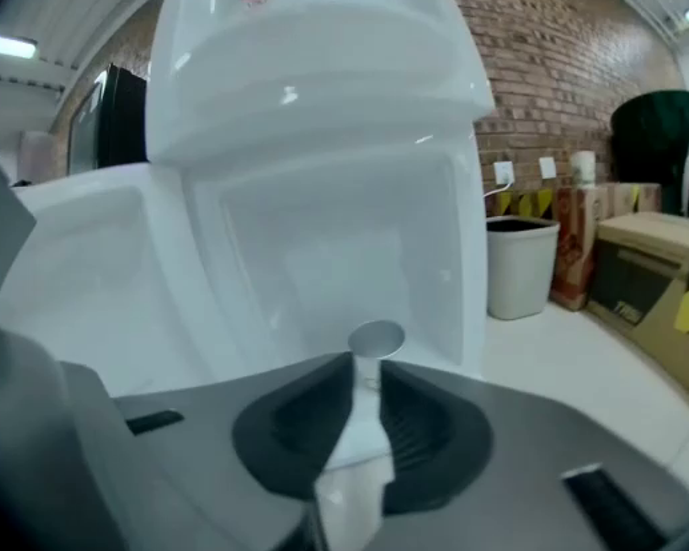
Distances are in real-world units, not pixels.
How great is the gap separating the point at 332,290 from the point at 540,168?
0.94m

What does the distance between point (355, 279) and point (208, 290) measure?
0.836ft

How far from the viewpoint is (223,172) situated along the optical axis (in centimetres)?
13.7

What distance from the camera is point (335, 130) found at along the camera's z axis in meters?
0.14

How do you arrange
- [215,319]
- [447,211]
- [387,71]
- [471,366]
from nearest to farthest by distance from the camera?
[387,71] < [215,319] < [447,211] < [471,366]

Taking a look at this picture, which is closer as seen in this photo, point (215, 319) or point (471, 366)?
point (215, 319)

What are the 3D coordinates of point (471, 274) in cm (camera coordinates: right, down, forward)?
(14.2, 0.1, 20.0)

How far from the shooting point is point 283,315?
376mm

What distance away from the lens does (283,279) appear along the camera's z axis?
0.37m

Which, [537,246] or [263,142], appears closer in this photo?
[263,142]

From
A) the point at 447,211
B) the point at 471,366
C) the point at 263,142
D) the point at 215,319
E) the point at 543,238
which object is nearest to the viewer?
the point at 263,142

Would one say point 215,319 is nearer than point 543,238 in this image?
Yes

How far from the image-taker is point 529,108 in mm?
447

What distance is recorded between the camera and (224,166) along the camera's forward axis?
0.13 metres

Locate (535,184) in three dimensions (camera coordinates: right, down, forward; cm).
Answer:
(76.4, -35.4, 55.2)

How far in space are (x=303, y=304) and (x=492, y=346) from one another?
396 mm

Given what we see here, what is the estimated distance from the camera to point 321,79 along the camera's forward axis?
92 millimetres

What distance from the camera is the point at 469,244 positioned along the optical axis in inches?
7.47

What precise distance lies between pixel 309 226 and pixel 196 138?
0.810ft

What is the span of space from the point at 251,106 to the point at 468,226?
21.7 cm

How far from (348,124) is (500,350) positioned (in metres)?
0.46

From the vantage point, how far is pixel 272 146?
0.441 ft

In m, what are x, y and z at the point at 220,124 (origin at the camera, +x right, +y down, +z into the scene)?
(-0.084, -0.095, 0.100)
